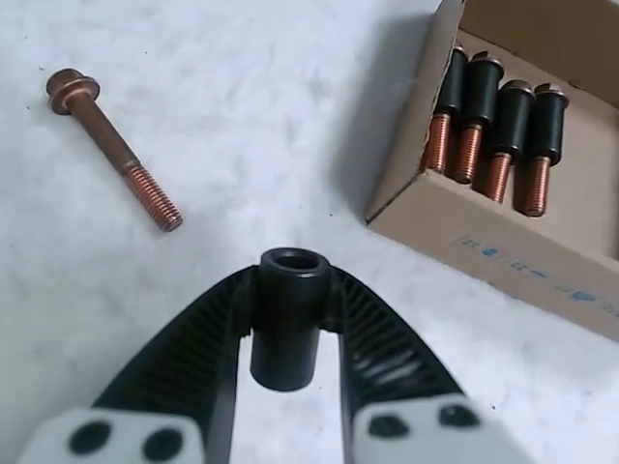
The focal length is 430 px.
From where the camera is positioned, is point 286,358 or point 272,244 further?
point 272,244

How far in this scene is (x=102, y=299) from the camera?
159mm

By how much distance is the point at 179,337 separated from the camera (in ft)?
0.333

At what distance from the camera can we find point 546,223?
21.6 centimetres

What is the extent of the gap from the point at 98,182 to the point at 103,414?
0.401ft

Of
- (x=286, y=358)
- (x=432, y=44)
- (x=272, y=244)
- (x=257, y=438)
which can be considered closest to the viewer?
(x=286, y=358)

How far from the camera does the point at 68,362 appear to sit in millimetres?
149

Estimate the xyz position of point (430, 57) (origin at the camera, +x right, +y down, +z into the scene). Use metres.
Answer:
(0.054, -0.084, 0.211)

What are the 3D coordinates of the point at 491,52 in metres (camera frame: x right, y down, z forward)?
(0.097, -0.101, 0.246)

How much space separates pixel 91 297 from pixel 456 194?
13.6 centimetres

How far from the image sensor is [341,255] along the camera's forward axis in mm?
187

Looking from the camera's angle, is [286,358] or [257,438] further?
[257,438]

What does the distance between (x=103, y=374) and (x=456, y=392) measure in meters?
0.121

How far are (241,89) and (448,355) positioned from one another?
0.152 metres

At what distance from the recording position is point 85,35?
0.202 m

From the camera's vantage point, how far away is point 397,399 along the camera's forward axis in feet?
0.273

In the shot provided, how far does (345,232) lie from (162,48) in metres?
0.124

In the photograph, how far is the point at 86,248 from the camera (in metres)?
0.165

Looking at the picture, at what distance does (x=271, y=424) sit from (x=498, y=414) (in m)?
0.092

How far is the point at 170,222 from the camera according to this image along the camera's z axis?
0.171m

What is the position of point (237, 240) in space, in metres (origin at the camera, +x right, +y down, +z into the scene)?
(-0.034, 0.003, 0.180)

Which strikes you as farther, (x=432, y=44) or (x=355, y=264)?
(x=432, y=44)

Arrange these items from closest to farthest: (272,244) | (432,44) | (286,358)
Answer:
(286,358) < (272,244) < (432,44)
